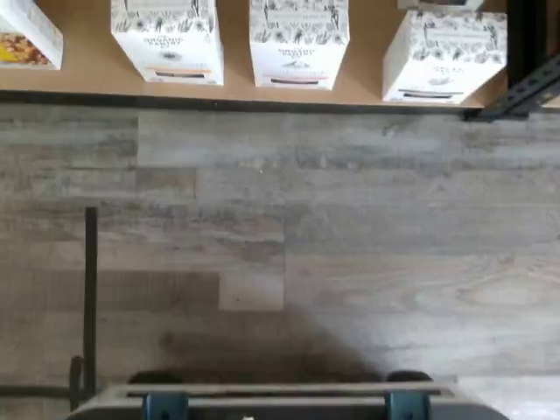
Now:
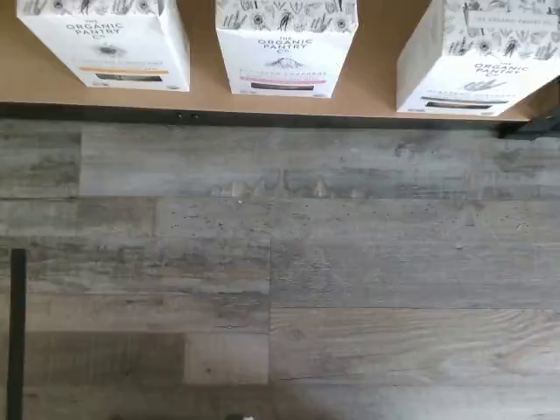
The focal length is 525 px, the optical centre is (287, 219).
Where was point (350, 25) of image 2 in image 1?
[344, 39]
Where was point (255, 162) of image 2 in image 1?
[273, 140]
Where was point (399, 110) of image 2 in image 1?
[384, 99]
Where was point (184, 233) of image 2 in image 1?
[217, 195]
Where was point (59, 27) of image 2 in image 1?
[138, 40]
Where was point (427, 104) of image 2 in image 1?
[403, 95]
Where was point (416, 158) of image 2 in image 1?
[399, 137]
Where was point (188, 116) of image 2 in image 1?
[222, 104]
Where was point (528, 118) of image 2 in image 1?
[483, 105]
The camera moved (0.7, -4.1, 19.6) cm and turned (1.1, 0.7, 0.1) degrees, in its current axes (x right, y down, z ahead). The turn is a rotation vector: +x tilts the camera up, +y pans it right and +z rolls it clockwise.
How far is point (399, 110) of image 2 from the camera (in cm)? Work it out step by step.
Match in image 1: (384, 99)
Lens distortion: small
With the camera's turn undone = (384, 99) rotated by (-1.1, -0.7, -0.1) degrees = (377, 110)
Disparity in x = 377 - 399 = -22 px
Pixels from centre = 377 - 287 = 90 px
Depth = (focal length · move right - pixels from centre · move ahead) / disparity = (525 · 0.7 - 90 · 19.6) / (-22) = (367.5 - 1764) / (-22) = -1396.5 / (-22) = 63.5 cm
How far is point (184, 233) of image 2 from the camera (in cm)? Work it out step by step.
Match in image 1: (217, 195)
Lens distortion: small
With the camera's turn undone = (217, 195) rotated by (-1.1, -0.7, -0.1) degrees = (210, 205)
Disparity in y = 205 - 233 = -28 px
Pixels from centre = 205 - 219 = -14 px
Depth = (focal length · move down - pixels from centre · move ahead) / disparity = (525 · (-4.1) - (-14) · 19.6) / (-28) = (-2152.5 - (-274.4)) / (-28) = -1878.1 / (-28) = 67.1 cm
